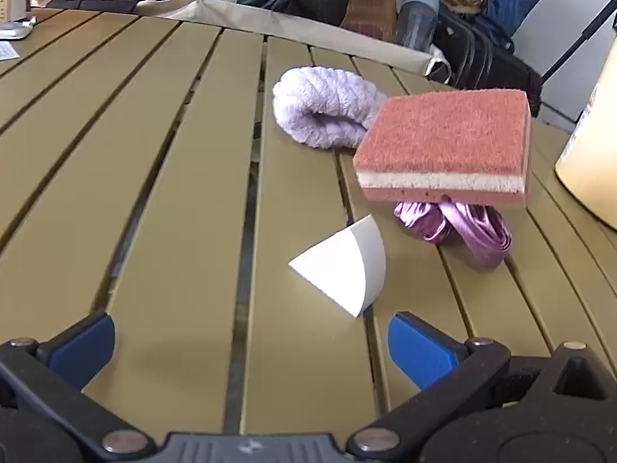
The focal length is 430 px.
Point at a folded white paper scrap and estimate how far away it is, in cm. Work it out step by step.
Pixel: (345, 272)
Endpoints: (328, 237), (372, 303)
Apparent span = √((372 - 328)² + (303 - 237)²) = 79 px
True span ≈ 3.7 cm
Distance = focal length · true span / apparent span = 430 · 3.7 / 79 = 20.1 cm
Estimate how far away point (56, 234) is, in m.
0.200
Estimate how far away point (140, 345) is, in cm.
16.2
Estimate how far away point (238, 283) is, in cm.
20.1
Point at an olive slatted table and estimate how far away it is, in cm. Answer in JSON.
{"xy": [25, 183], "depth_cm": 22.7}
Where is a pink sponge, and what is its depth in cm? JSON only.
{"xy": [449, 145], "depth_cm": 21.5}
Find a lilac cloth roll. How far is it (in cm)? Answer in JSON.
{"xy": [322, 108], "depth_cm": 29.6}
